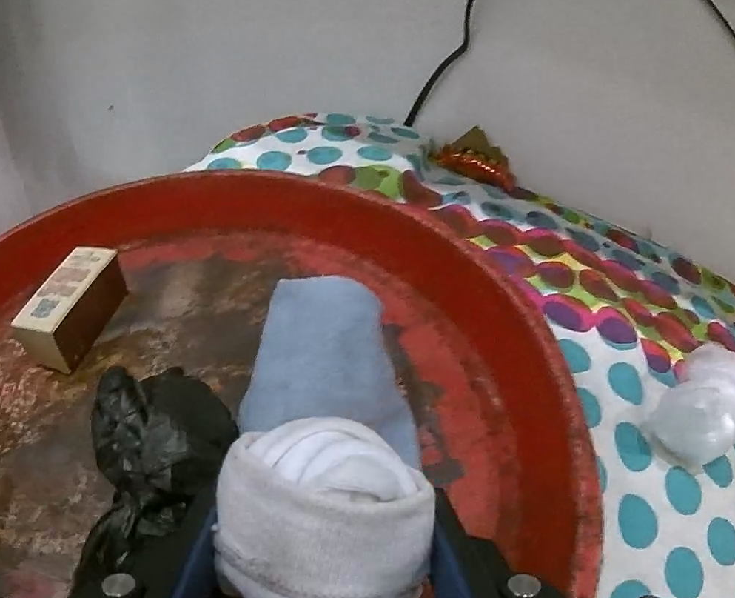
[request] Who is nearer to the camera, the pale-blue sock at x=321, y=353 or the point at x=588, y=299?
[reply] Closer: the pale-blue sock at x=321, y=353
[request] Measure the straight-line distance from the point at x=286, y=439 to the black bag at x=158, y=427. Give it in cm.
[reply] That's roughly 4.7 centimetres.
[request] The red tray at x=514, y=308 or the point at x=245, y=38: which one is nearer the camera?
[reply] The red tray at x=514, y=308, it seems.
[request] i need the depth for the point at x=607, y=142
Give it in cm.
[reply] Around 30.8 centimetres.
